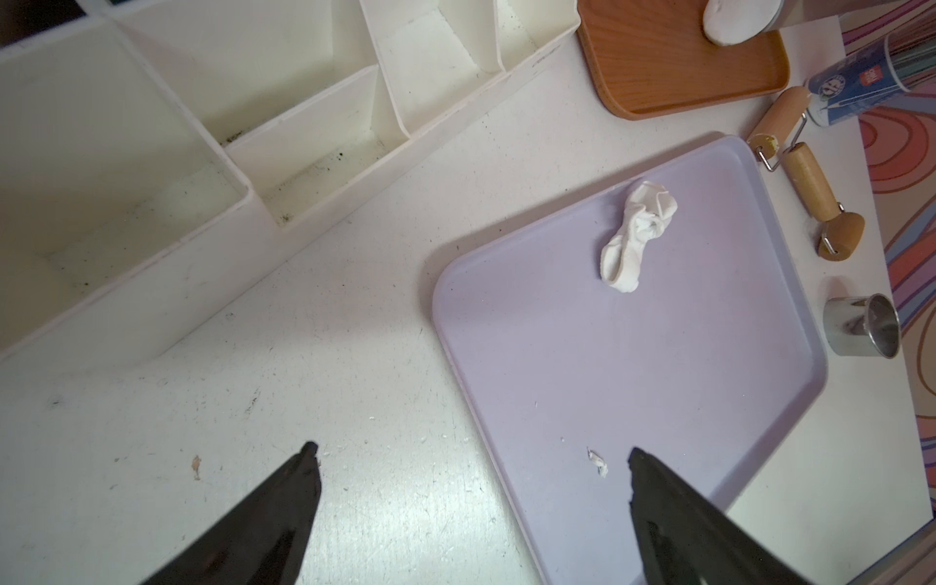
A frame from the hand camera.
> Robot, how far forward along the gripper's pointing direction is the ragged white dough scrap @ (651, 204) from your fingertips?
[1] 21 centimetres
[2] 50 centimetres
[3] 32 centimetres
[1] 21 centimetres
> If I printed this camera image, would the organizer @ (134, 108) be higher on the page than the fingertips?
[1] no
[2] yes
[2] yes
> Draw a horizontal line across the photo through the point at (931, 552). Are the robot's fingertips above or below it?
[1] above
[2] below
[1] above
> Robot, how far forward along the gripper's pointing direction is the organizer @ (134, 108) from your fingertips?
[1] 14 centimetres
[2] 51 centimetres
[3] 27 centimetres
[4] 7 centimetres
[4] 7 centimetres
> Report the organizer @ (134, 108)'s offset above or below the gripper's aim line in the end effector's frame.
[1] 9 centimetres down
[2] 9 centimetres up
[2] 9 centimetres up
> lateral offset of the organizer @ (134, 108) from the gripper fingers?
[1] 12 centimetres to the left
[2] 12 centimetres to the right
[1] 12 centimetres to the left
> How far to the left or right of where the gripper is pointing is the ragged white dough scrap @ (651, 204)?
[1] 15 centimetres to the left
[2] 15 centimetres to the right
[2] 15 centimetres to the right
